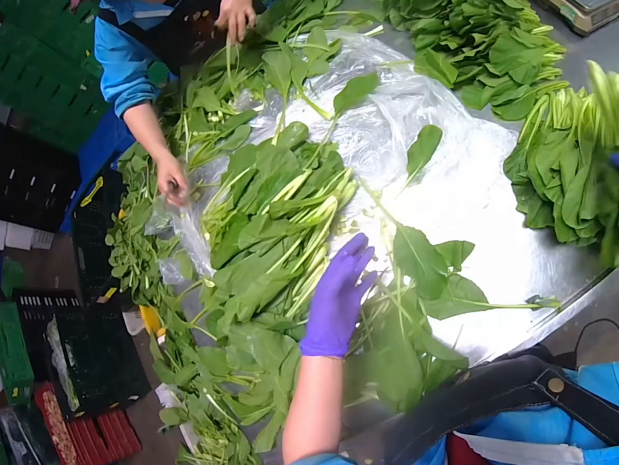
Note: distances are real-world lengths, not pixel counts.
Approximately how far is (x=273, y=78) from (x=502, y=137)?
528 millimetres

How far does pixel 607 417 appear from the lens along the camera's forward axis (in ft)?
0.428

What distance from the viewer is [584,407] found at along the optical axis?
0.155 m

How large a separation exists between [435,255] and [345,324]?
0.225m

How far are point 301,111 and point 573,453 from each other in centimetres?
72.4

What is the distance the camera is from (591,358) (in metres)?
0.761

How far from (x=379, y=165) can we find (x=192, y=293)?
49.5 centimetres

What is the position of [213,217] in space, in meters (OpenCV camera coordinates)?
(-0.202, -0.034, 0.662)

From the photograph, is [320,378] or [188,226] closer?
[320,378]

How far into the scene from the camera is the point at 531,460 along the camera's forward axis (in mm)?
126

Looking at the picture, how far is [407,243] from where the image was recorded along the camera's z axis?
54.0 centimetres

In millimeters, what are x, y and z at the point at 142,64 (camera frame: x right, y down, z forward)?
(-435, -405, 653)

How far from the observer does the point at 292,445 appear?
358 mm

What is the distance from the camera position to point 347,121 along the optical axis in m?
0.659

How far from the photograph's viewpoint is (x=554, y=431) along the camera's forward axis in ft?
0.509

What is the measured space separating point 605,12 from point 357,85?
0.664 meters

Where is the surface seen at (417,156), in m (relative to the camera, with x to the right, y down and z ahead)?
(0.193, -0.143, 0.574)

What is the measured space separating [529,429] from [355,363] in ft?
1.367

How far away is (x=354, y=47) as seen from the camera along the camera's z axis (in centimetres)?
67.8
